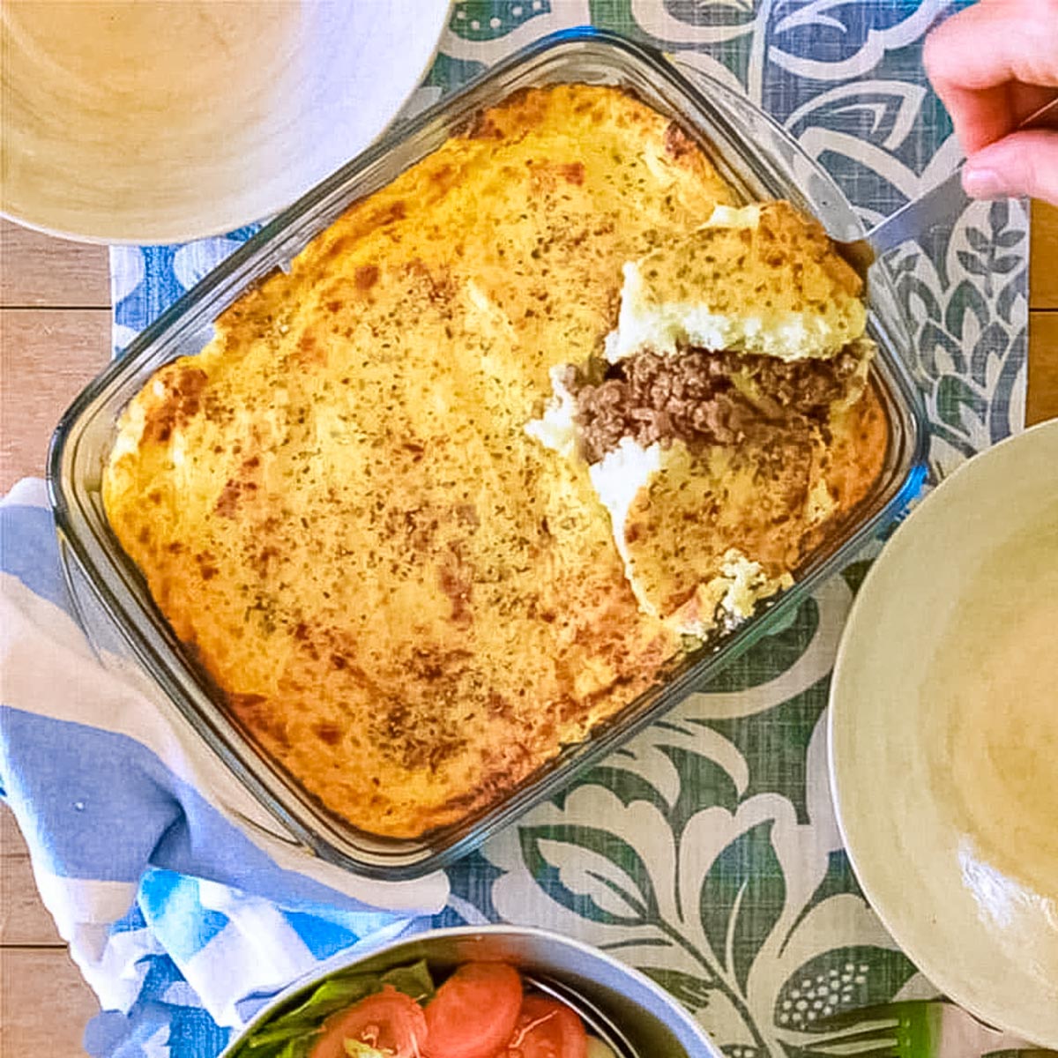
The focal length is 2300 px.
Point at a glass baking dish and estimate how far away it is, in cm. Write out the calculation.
Location: (271, 250)
Endpoints: (150, 676), (810, 162)
Apparent size = sqrt((810 - 150)^2 + (676 - 162)^2) = 837 px
True size ≈ 35.4 cm
Distance = focal length * true size / apparent size = 2300 * 35.4 / 837 = 97.3 cm
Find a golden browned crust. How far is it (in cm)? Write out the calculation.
Location: (416, 466)
Endpoints: (310, 789), (543, 91)
Apparent size = sqrt((543 - 310)^2 + (789 - 91)^2) = 736 px
True size ≈ 31.2 cm
Distance = focal length * true size / apparent size = 2300 * 31.2 / 736 = 97.5 cm
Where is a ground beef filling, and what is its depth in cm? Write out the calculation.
Location: (700, 398)
Endpoints: (577, 408), (848, 381)
Apparent size = sqrt((848 - 577)^2 + (408 - 381)^2) = 272 px
True size ≈ 11.1 cm
Distance = focal length * true size / apparent size = 2300 * 11.1 / 272 = 93.9 cm
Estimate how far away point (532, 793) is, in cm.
96.9
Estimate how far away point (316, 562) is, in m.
0.97
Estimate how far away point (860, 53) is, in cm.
101.7
